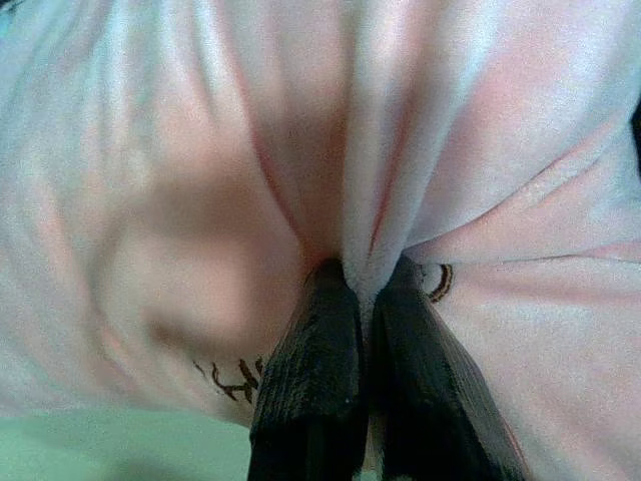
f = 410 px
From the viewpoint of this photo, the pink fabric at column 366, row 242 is 8.0cm away.
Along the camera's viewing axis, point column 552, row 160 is 8.4cm out.
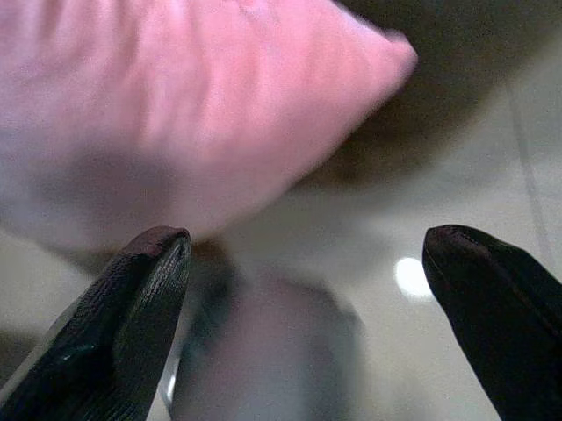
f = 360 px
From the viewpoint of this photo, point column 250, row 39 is 17.7cm away.
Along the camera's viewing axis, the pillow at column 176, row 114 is 16.8cm out.
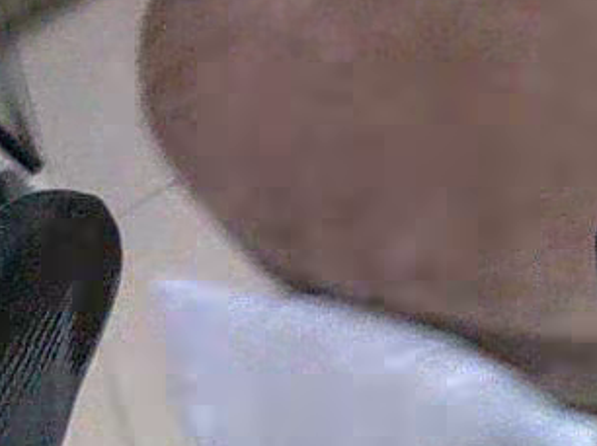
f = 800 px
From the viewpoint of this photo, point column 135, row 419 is 89.4cm away.
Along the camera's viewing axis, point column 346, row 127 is 46.2cm out.
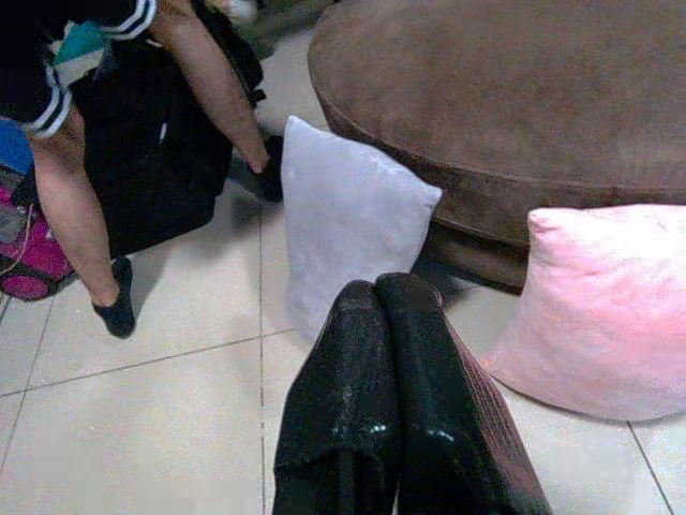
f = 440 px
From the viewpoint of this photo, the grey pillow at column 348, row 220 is 55.7cm away.
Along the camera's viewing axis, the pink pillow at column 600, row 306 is 40.8cm out.
